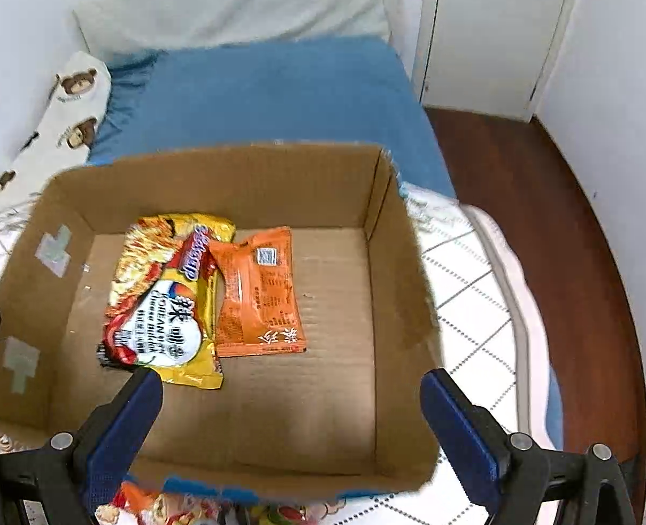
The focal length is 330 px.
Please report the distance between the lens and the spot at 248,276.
about 26.3 cm
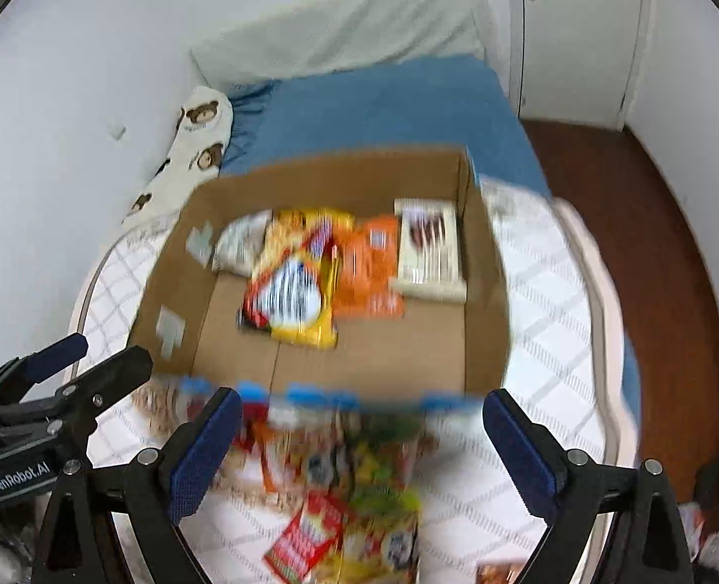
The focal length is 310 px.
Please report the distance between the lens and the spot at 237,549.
about 24.3 cm
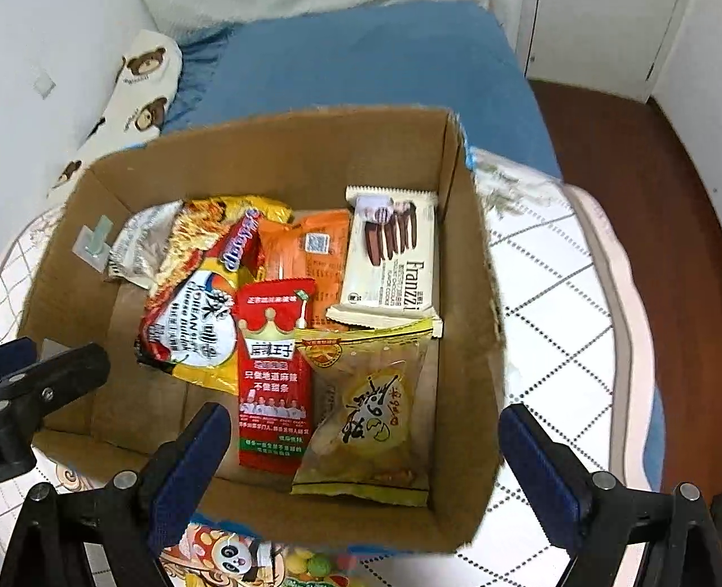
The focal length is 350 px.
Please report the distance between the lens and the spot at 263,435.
about 22.2 cm
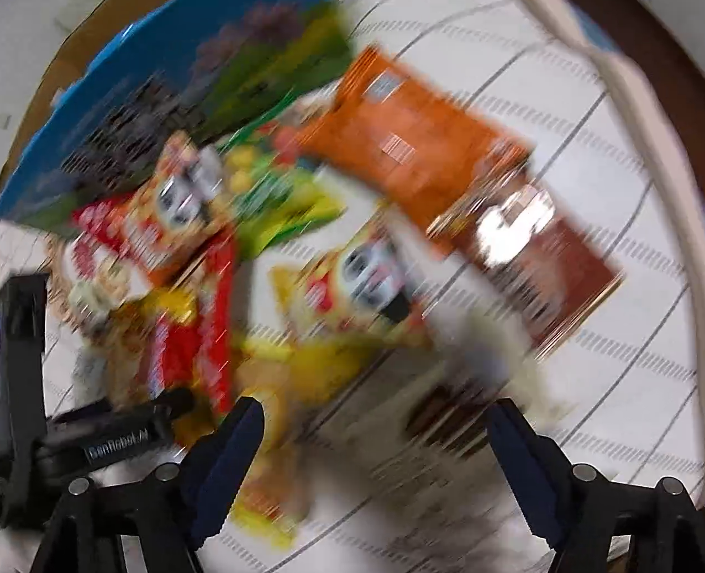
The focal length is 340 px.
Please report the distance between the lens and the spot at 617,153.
about 15.6 cm
